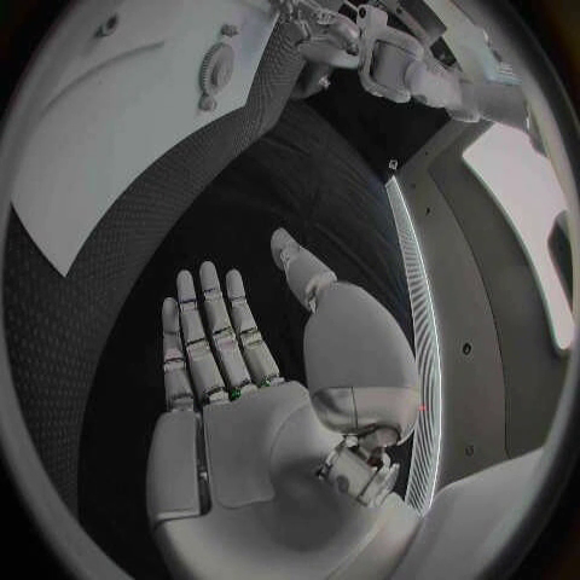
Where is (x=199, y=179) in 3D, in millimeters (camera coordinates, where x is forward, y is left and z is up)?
(277, 176, 180)

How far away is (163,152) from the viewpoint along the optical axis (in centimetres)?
13.7

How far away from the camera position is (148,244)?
19.9 cm

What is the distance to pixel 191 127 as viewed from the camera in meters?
0.159

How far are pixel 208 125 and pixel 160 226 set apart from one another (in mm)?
156

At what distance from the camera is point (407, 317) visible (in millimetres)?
1350

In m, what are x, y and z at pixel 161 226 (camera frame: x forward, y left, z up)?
(0.219, 0.210, 0.084)

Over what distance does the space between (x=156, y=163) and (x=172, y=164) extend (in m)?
0.037

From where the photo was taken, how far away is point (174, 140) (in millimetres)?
143

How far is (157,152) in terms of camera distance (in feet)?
0.417

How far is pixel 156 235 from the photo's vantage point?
21.5cm

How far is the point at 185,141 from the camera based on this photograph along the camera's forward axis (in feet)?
0.544
